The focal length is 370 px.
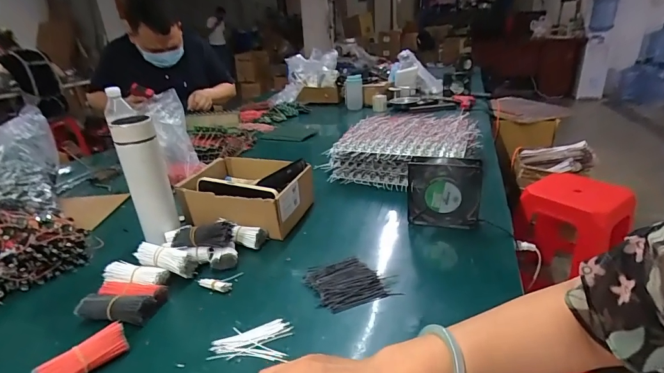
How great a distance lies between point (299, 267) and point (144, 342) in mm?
224

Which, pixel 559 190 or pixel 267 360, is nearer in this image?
pixel 267 360

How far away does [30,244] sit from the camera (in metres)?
0.552

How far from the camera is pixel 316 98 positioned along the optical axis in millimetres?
1739

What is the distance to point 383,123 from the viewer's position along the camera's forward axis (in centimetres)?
96.2

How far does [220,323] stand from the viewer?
1.558 ft

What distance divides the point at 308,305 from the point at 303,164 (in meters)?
0.306

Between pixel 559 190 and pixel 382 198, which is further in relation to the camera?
pixel 559 190

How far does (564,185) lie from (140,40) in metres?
1.622

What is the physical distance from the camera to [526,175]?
168.0cm

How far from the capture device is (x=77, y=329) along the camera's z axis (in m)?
0.480

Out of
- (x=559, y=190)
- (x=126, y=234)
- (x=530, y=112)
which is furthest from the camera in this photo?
(x=530, y=112)

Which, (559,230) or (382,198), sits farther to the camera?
(559,230)

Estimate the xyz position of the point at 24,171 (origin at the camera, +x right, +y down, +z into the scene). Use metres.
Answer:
(-0.623, -0.030, 0.744)

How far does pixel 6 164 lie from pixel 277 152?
65.2 cm

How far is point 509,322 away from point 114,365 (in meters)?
0.433

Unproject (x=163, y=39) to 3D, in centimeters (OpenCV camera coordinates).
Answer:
(-58.3, -51.0, 126.9)

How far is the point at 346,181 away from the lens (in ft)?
2.795

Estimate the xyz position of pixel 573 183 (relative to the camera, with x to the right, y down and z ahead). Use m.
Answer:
(0.902, -0.011, 1.370)

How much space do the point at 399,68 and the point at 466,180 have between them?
1351mm

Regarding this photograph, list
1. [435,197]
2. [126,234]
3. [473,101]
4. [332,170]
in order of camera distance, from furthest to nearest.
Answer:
[473,101] > [332,170] > [126,234] > [435,197]

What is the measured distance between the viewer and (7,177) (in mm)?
716

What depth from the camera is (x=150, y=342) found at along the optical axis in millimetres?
452
